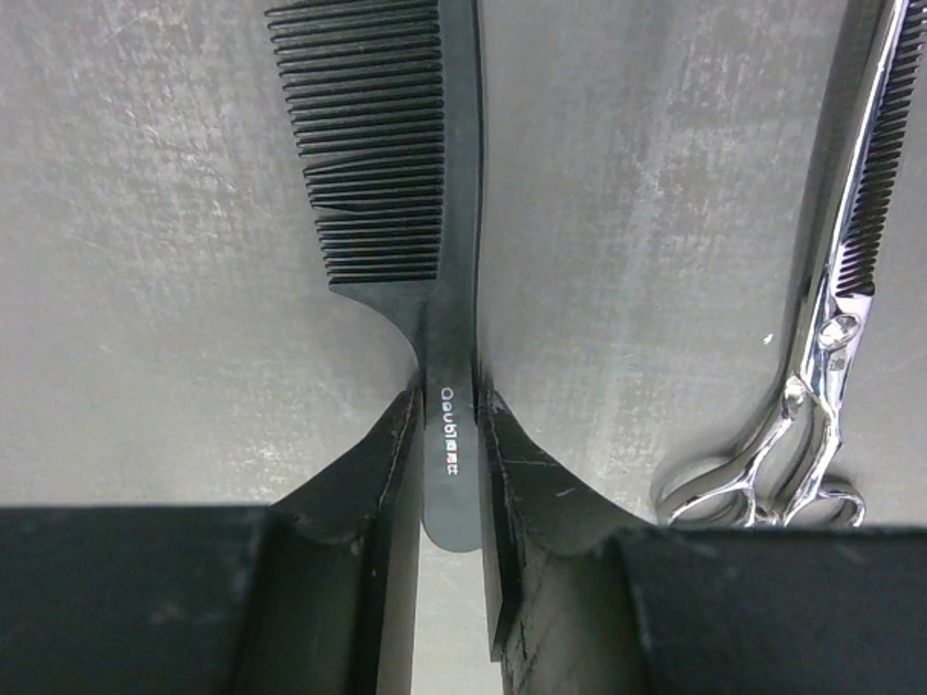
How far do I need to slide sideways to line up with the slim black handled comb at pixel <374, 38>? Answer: It comes to 1.4 cm left.
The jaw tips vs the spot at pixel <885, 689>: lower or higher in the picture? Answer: The jaw tips are higher in the picture.
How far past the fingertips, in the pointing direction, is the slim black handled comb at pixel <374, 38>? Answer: 2.3 cm in the pointing direction.
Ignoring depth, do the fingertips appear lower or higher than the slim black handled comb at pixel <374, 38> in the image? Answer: The fingertips are lower in the image.
